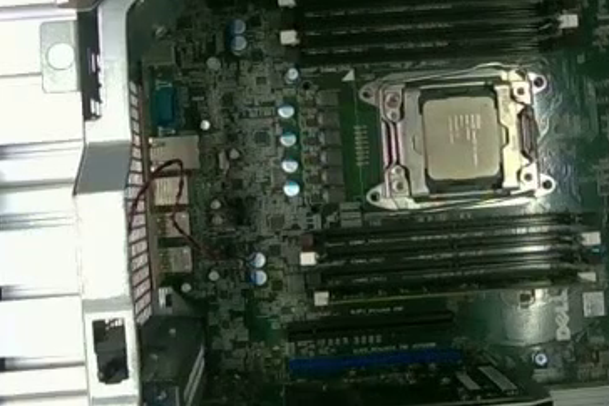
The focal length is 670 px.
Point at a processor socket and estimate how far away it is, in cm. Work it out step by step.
Pixel: (459, 137)
Edge pixels: (382, 143), (535, 133)
Size in the image = √((535 - 382)² + (143 - 133)²) = 153 px
Real size ≈ 8.3 cm
Depth = focal length · real size / size in the image = 670 · 8.3 / 153 = 36.3 cm
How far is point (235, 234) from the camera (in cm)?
35.6
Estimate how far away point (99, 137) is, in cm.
22.1
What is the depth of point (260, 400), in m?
0.340
